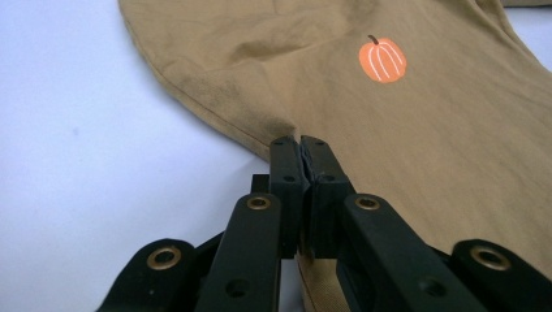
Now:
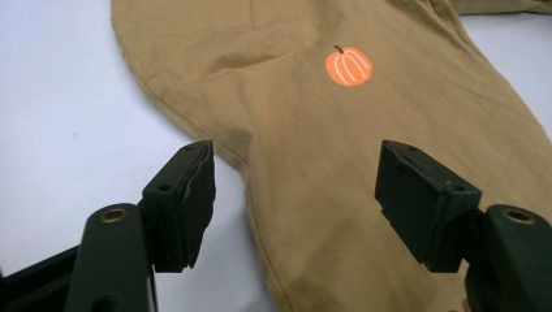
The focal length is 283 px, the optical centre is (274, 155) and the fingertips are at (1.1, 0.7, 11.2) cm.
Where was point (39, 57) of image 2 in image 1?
[39, 45]
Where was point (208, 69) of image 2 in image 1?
[229, 58]
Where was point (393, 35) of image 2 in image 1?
[429, 29]
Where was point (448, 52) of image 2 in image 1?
[491, 50]
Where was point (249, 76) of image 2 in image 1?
[273, 66]
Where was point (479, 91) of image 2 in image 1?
[529, 95]
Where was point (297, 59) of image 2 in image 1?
[325, 50]
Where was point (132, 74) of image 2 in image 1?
[144, 63]
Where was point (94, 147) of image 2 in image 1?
[99, 145]
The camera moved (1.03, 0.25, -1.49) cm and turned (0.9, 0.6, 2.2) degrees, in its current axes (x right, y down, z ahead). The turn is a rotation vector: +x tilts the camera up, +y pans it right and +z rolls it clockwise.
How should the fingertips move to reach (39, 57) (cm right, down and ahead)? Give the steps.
In image 1: (39, 45)
Lens distortion: small
With the camera's turn undone = (39, 45) rotated by (-0.9, -0.6, -2.2) degrees = (31, 58)
Disparity in x = 31 - 39 = -8 px, too small to triangulate
Estimated depth ≈ 17.0 cm
Right of the camera ≈ -14.3 cm
Down from the camera ≈ -6.0 cm
Offset = (right, down, depth) - fingertips = (-14.3, -6.0, 17.0) - (1.1, 0.7, 11.2) = (-15.4, -6.7, 5.8) cm
Between the fingers? no
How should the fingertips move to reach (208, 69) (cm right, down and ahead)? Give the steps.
In image 1: (229, 58)
Lens distortion: small, but the parallax is too slight for a reliable depth
Estimated depth ≈ 16.7 cm
Right of the camera = (x - centre x) · depth / focal length = (208 - 274) · 16.7 / 283 = -3.9 cm
Down from the camera = (y - centre y) · depth / focal length = (69 - 155) · 16.7 / 283 = -5.1 cm
Offset = (right, down, depth) - fingertips = (-3.9, -5.1, 16.7) - (1.1, 0.7, 11.2) = (-5.0, -5.8, 5.5) cm
Between the fingers? no
